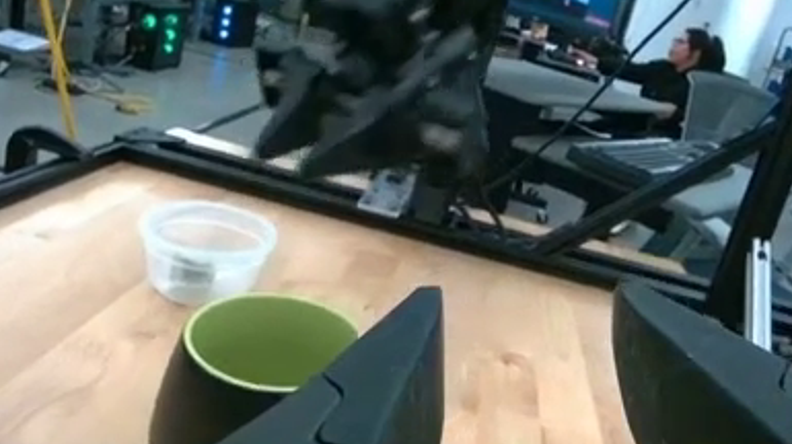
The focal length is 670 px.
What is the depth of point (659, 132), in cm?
149.5
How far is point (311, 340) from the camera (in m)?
0.348
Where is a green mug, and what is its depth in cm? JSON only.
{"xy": [262, 340], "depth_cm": 34.5}
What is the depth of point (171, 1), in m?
4.038
